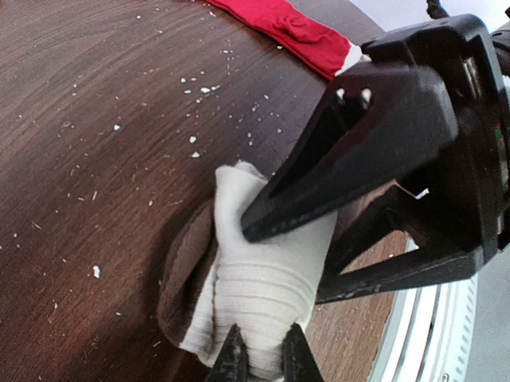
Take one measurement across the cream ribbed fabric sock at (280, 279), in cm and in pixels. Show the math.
Physical size ≈ 4.1 cm
Endpoints: (213, 262), (317, 289)
Apparent size = √((317 - 213)² + (289 - 262)²) = 107 px
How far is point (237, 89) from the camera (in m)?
0.168
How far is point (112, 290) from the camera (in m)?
0.094
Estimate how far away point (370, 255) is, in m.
0.165
